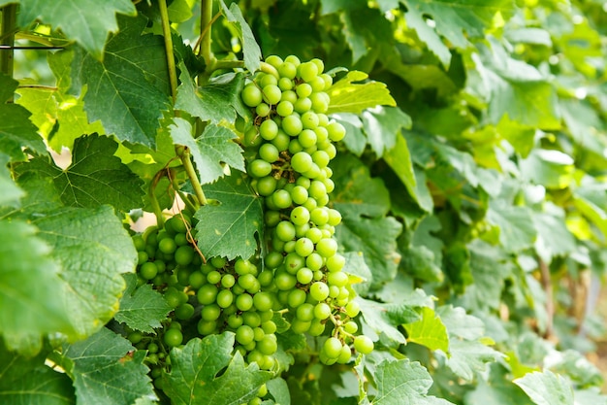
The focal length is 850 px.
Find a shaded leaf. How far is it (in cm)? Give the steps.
Position in the image: (125, 83)
Edge pixels: (121, 16), (130, 142)
Apparent size = sqrt((130 - 121)**2 + (142 - 16)**2) = 126 px
Actual size ~ 8.4 cm
Depth = focal length * actual size / apparent size = 850 * 8.4 / 126 = 56.7 cm
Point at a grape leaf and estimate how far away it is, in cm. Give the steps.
Position in the image: (88, 262)
Edge pixels: (79, 208), (99, 328)
Apparent size = sqrt((99 - 79)**2 + (328 - 208)**2) = 122 px
Actual size ~ 7.2 cm
Depth = focal length * actual size / apparent size = 850 * 7.2 / 122 = 50.2 cm
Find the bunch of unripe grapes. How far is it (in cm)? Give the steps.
Position in the image: (300, 201)
Edge pixels: (273, 55), (329, 361)
Apparent size = sqrt((329 - 273)**2 + (361 - 55)**2) = 311 px
Actual size ~ 22.1 cm
Depth = focal length * actual size / apparent size = 850 * 22.1 / 311 = 60.4 cm
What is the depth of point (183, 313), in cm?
61.9
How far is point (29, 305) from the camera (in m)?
0.413
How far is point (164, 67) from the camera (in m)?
0.589
